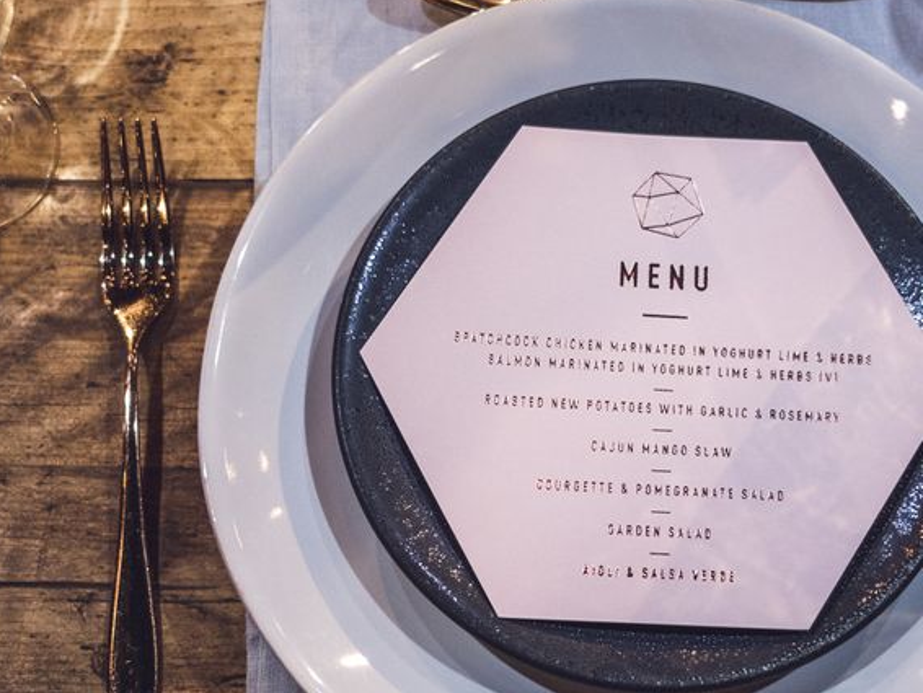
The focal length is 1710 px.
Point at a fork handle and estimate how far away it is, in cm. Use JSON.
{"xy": [132, 592], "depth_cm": 53.6}
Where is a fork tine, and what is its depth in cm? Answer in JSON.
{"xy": [108, 211], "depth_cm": 55.8}
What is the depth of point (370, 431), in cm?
48.2
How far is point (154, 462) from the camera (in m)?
0.55
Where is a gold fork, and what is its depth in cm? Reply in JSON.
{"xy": [136, 318], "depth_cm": 55.4}
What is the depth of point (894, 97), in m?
0.50
